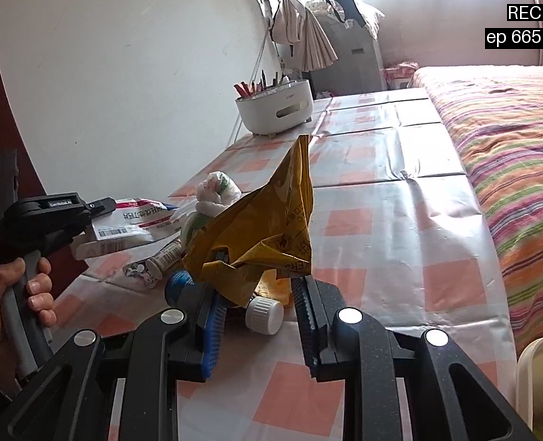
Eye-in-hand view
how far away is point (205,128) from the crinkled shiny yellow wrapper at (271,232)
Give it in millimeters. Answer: 979 millimeters.
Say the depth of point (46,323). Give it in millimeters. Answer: 186 millimeters.
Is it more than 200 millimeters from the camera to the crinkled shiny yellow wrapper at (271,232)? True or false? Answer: False.
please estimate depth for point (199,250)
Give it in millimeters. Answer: 116 millimeters.
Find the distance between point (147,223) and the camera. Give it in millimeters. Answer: 337 millimeters.
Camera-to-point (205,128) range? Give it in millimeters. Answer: 1002 millimeters.
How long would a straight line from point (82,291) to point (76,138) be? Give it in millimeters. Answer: 420 millimeters.
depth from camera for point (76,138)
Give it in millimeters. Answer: 566 millimeters.
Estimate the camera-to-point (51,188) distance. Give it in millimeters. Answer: 517 millimeters.
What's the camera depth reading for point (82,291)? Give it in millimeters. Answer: 350 millimeters.
